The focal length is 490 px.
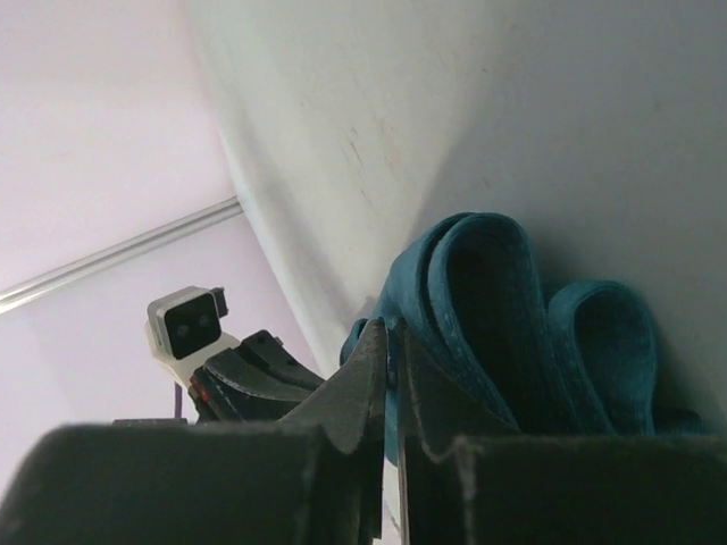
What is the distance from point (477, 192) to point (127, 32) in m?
0.453

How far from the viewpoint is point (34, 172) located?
59.3 cm

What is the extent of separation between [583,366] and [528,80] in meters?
0.048

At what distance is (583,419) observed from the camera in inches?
3.20

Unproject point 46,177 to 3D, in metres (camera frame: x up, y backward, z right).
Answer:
(0.115, -0.619, -0.385)

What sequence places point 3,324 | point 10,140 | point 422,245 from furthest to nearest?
point 3,324 > point 10,140 > point 422,245

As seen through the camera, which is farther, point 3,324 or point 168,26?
point 3,324

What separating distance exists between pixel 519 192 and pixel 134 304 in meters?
1.023

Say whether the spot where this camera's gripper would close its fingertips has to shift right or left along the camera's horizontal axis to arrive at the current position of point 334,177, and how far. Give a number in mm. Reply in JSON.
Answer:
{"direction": "left", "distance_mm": 22}

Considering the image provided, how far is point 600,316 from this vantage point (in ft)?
0.263

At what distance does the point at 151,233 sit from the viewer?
3.235 feet

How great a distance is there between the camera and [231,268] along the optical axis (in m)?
1.034

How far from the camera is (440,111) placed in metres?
0.108

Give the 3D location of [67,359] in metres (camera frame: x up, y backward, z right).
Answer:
(-0.164, -0.961, -0.558)

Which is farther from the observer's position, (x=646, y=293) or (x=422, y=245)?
(x=422, y=245)

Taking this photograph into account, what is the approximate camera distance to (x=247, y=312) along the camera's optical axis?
1.028 meters

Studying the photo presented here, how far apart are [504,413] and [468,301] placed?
0.025 metres

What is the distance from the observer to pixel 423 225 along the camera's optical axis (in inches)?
5.73

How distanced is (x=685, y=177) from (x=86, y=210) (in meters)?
0.839

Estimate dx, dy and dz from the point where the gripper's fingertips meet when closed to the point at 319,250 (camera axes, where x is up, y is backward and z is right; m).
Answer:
(0.032, -0.191, -0.039)

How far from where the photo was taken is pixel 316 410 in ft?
0.272

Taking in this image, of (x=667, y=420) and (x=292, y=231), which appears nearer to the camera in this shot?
(x=667, y=420)

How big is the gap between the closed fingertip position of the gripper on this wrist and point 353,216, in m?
0.080

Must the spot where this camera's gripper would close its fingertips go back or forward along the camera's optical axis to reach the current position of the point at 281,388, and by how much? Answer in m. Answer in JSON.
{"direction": "forward", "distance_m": 0.183}

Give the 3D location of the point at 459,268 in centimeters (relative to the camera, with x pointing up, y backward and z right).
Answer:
(0.1, -10.6, 2.1)

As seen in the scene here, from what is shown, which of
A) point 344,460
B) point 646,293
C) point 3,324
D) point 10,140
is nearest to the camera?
point 344,460

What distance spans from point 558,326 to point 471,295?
0.026 meters
